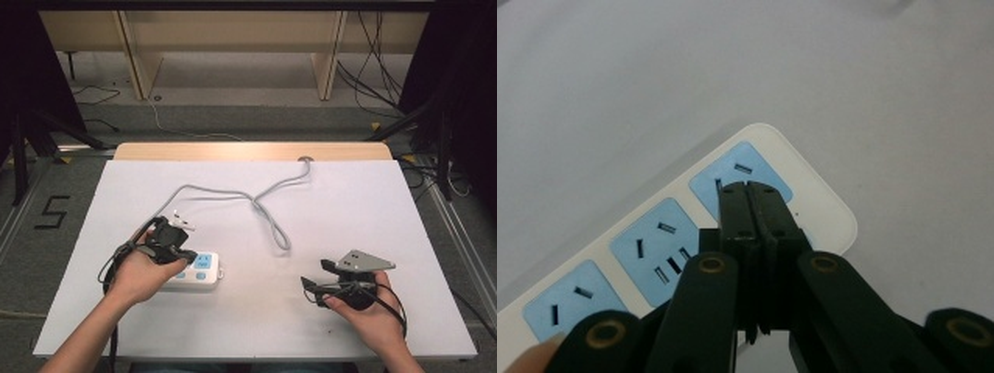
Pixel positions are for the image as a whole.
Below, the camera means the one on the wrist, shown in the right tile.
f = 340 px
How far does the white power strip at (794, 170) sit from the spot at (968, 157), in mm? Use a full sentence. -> Measured point to point, the spot at (968, 157) and the white power strip at (794, 170) are 108mm apart.
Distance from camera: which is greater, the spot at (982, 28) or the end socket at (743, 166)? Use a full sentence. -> As for the spot at (982, 28) and the end socket at (743, 166), the farther away is the spot at (982, 28).
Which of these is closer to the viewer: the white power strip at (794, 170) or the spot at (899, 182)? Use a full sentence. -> When the white power strip at (794, 170) and the spot at (899, 182) are compared by distance to the camera, the closer is the white power strip at (794, 170).
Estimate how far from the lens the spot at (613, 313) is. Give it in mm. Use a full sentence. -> The camera is separated from the spot at (613, 313) by 59mm.
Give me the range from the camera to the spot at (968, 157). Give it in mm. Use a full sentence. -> From the viewpoint of this photo, the spot at (968, 157) is 194mm away.
